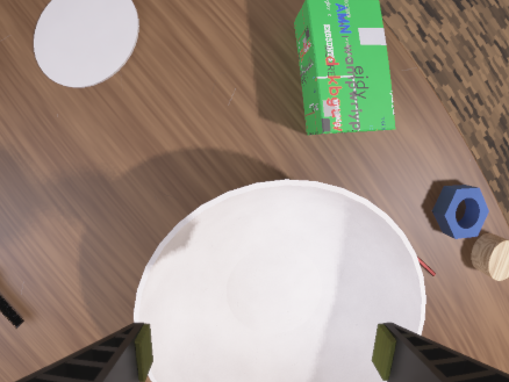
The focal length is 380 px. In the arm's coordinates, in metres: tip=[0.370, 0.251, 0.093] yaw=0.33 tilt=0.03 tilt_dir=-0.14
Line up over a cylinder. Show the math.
Cylinder: pixel (495, 256)
Spot straight below the gripper: (249, 248)
Offset right in the picture ≈ 0.198 m
Offset up in the picture ≈ -0.003 m
Picture right, in the arm's axes = (cos(yaw), sin(yaw)) = (cos(0.33), sin(0.33)) = (0.946, 0.324)
Picture up, in the arm's axes = (-sin(yaw), cos(yaw)) = (-0.324, 0.946)
Move = offset right × picture right + offset up × picture up = 0.198 × (0.946, 0.324) + (-0.003) × (-0.324, 0.946) = (0.188, 0.061) m
Goal = tip + move = (0.370, 0.251) + (0.188, 0.061) = (0.558, 0.312) m
Length of the move = √(0.188² + 0.061²) = 0.198 m
Lined up before the move (within 0.02 m)? 0.198 ≥ 0.02, so no
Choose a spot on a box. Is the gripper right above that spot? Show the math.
Box: pixel (344, 66)
Spot straight below the gripper: (249, 248)
Offset right in the picture ≈ 0.052 m
Offset up in the picture ≈ 0.122 m
Picture right, in the arm's axes = (cos(yaw), sin(yaw)) = (cos(0.33), sin(0.33)) = (0.946, 0.324)
Picture up, in the arm's axes = (-sin(yaw), cos(yaw)) = (-0.324, 0.946)
Move = offset right × picture right + offset up × picture up = 0.052 × (0.946, 0.324) + 0.122 × (-0.324, 0.946) = (0.010, 0.132) m
Goal = tip + move = (0.370, 0.251) + (0.010, 0.132) = (0.380, 0.383) m
Length of the move = √(0.010² + 0.132²) = 0.132 m
Lined up (within 0.02 m)? 0.132 ≥ 0.02, so no
